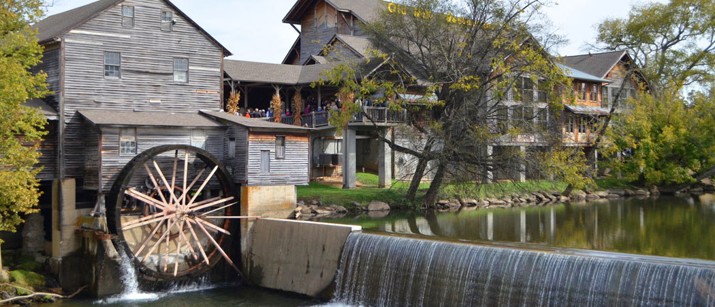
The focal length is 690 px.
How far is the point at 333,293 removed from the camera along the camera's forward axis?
20.0 m

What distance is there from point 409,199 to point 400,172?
198 inches

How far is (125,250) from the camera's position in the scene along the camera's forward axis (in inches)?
829

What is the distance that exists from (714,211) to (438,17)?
1744cm

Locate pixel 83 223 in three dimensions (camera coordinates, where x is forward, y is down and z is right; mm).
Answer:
(22312, 2254, -8849)

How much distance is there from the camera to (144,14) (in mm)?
24984

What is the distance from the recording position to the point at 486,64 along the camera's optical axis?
109 feet

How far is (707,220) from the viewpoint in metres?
31.4

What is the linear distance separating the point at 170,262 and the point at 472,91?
648 inches

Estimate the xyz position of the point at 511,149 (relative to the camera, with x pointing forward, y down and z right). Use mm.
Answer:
(31500, -171, 7030)

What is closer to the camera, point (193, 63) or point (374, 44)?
point (193, 63)

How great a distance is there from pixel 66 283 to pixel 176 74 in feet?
27.6

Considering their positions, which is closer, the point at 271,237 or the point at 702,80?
the point at 271,237

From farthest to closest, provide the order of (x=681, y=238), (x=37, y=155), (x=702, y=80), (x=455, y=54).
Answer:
1. (x=702, y=80)
2. (x=455, y=54)
3. (x=681, y=238)
4. (x=37, y=155)

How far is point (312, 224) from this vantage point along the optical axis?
21266 mm

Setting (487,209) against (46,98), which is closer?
(46,98)

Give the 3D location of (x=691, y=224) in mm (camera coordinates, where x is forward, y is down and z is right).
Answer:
(30031, 3063, 14514)

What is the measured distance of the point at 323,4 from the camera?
1911 inches

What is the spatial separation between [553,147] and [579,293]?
1805cm

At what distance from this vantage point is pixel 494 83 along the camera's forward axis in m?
32.4

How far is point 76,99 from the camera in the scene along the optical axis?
76.5ft

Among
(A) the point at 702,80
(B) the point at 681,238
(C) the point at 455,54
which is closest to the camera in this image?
(B) the point at 681,238

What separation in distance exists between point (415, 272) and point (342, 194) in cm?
1570
